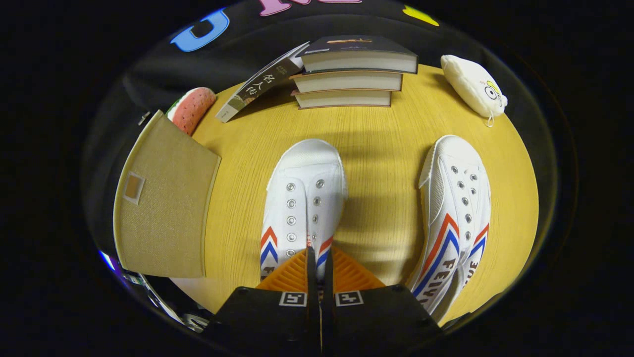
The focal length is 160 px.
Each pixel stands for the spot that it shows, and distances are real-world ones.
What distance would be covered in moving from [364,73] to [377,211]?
0.224m

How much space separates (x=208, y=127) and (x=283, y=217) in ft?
1.481

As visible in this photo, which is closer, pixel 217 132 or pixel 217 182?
pixel 217 182

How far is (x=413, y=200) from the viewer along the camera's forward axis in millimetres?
169

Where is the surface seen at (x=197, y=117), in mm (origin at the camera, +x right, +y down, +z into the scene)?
(-429, -268, 392)

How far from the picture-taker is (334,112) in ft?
0.842

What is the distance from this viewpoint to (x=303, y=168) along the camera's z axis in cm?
17.3

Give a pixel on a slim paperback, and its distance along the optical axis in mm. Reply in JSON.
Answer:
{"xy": [262, 84], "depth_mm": 224}

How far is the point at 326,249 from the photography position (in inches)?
5.14

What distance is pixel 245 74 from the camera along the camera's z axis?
483 mm

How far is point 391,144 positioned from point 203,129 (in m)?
0.527

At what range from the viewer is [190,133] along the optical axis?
1.265ft

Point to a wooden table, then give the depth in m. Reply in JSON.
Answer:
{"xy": [376, 144], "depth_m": 0.210}

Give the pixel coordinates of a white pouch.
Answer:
(473,87)

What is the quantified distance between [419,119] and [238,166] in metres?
0.325

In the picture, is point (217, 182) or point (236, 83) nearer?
point (217, 182)

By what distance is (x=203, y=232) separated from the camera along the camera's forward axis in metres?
0.225

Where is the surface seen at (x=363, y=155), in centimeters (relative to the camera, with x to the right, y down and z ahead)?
(5.7, -4.4, 20.8)

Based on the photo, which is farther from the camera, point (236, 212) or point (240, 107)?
point (240, 107)

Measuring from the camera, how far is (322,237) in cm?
13.5

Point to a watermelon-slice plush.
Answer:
(193, 109)
